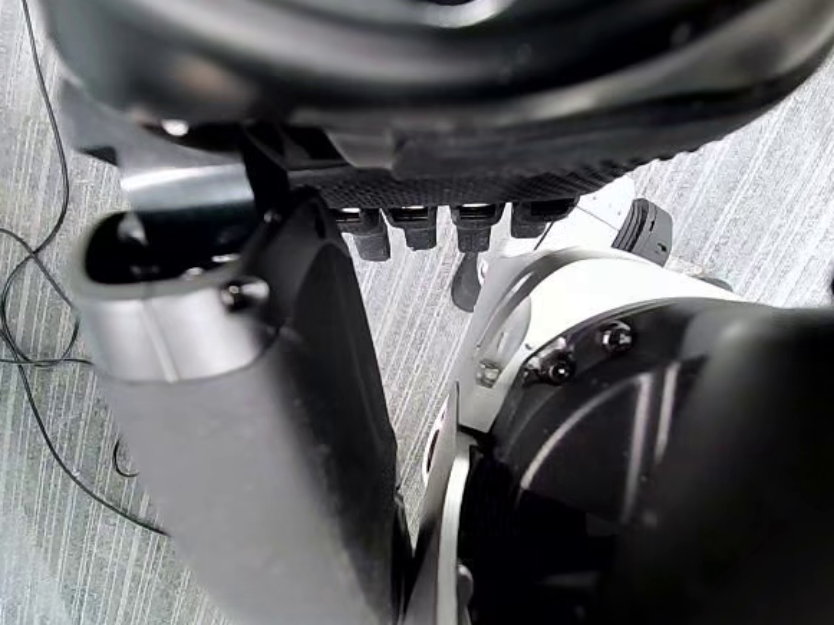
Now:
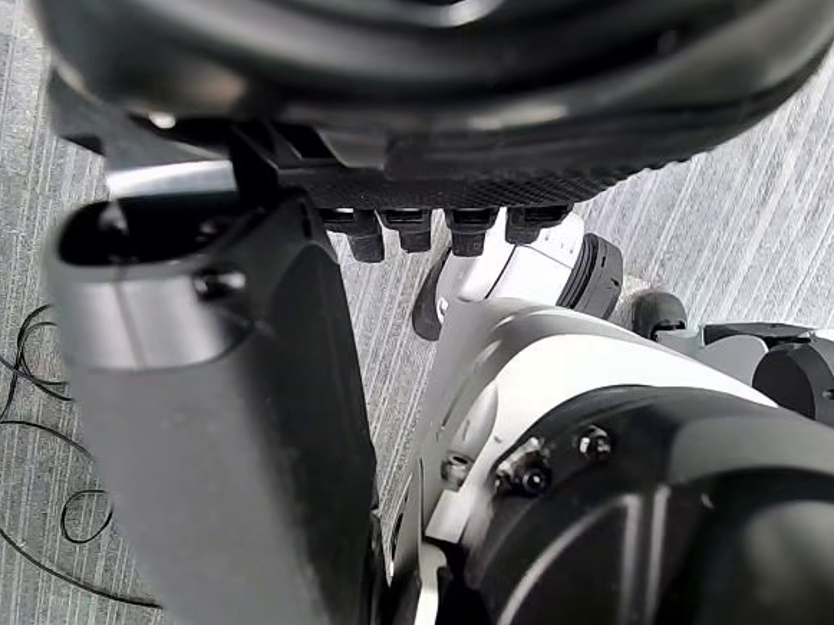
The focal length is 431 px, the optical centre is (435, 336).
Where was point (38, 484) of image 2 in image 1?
[94, 420]
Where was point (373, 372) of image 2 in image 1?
[409, 339]
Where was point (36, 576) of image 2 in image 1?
[87, 504]
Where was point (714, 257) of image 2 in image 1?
[773, 245]
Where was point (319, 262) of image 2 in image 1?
on the gripper
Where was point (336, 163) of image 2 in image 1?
on the gripper
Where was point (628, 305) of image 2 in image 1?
hidden
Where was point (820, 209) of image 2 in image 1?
out of view
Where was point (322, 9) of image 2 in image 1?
on the gripper
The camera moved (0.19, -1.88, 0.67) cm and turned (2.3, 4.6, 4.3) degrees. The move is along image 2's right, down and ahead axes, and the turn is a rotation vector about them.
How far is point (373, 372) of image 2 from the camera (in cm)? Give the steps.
Match in image 1: (409, 339)
Lens distortion: small
Corrected for the turn = (409, 339) rotated by (-2.3, -4.6, -4.3) degrees = (375, 360)
Parallax in y = 360 - 372 = -12 px
Pixels from centre = 360 - 336 = 24 px
Depth = (focal length * move down - pixels from centre * move ahead) / parallax = (431 * (-1.88) - 24 * 0.67) / (-12) = (-810.28 - 16.08) / (-12) = -826.36 / (-12) = 68.9 cm
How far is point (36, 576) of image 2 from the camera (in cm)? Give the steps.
Match in image 1: (87, 504)
Lens distortion: small
Corrected for the turn = (87, 504) rotated by (-2.3, -4.6, -4.3) degrees = (34, 567)
Parallax in y = 567 - 576 = -9 px, too small to triangulate
Depth by eye: about 77.6 cm
